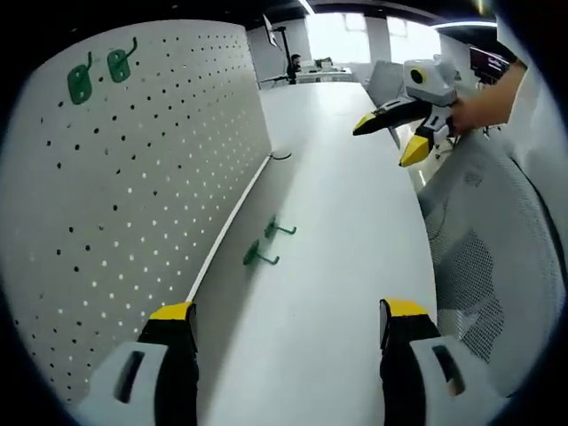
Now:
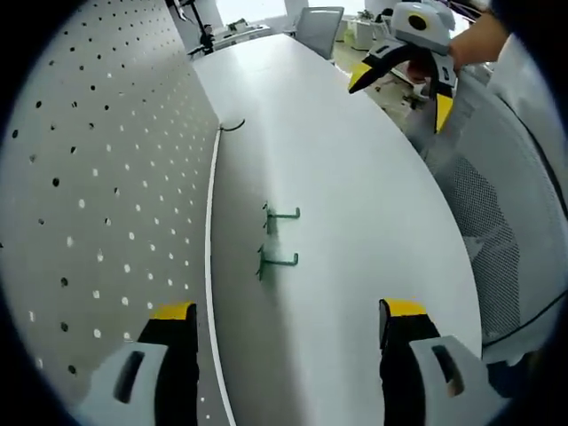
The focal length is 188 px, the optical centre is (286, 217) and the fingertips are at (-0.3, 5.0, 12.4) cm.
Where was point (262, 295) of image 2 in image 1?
[242, 275]
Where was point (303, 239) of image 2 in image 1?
[291, 249]
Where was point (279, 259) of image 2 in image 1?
[264, 256]
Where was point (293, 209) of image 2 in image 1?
[291, 226]
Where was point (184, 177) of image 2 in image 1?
[219, 188]
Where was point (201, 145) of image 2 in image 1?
[248, 163]
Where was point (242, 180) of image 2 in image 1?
[267, 198]
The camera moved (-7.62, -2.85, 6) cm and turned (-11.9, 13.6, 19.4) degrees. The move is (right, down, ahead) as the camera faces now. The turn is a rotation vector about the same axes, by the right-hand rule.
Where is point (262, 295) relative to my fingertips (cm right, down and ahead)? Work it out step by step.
Match in image 1: (242, 275)
Lens distortion: small
Without the rotation = (242, 275) rotated by (11.9, -13.6, -19.4) degrees = (212, 257)
Parallax in x = 212 - 262 = -50 px
Pixels from centre = 212 - 286 = -74 px
Depth = (focal length × move right - pixels from centre × move ahead) / parallax = (188 × (-7.62) - (-74) × 6) / (-50) = (-1432.56 - (-444)) / (-50) = -988.56 / (-50) = 19.8 cm
Right of the camera ≈ -2.7 cm
Down from the camera ≈ 8.7 cm
Offset = (right, down, depth) - fingertips = (-2.7, 8.7, 19.8) - (-0.3, 5.0, 12.4) = (-2.4, 3.7, 7.4) cm
Between the fingers? no
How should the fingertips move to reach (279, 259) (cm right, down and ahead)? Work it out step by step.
Match in image 1: (264, 256)
Lens distortion: small
Without the rotation = (264, 256) rotated by (11.9, -13.6, -19.4) degrees = (227, 231)
Parallax in x = 227 - 279 = -52 px
Pixels from centre = 227 - 286 = -59 px
Depth = (focal length × move right - pixels from centre × move ahead) / parallax = (188 × (-7.62) - (-59) × 6) / (-52) = (-1432.56 - (-354)) / (-52) = -1078.56 / (-52) = 20.7 cm
Right of the camera ≈ -0.8 cm
Down from the camera ≈ 4.8 cm
Offset = (right, down, depth) - fingertips = (-0.8, 4.8, 20.7) - (-0.3, 5.0, 12.4) = (-0.5, -0.2, 8.3) cm
Between the fingers? no
